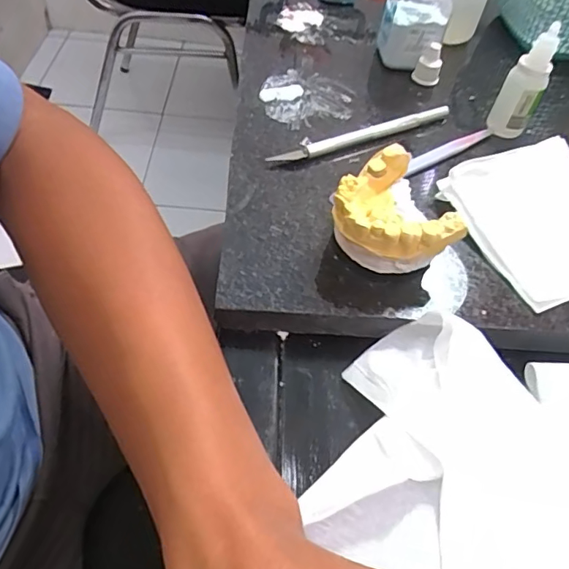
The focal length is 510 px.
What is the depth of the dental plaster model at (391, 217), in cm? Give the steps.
Edge pixels: (350, 174), (422, 268)
Real size parallel to the image plane ≈ 6.2 cm
Size in pixels = √((422 - 350)² + (268 - 174)²) = 118 px
Depth = focal length × real size / size in pixels = 510 × 6.2 / 118 = 26.8 cm
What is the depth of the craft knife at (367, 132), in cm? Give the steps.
Edge pixels: (267, 162), (448, 110)
Real size parallel to the image plane ≈ 12.4 cm
Size in pixels = √((448 - 267)² + (162 - 110)²) = 188 px
Depth = focal length × real size / size in pixels = 510 × 12.4 / 188 = 33.6 cm
